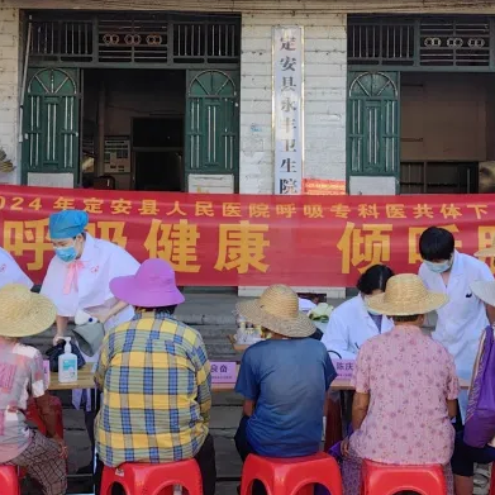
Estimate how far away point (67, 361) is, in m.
5.242
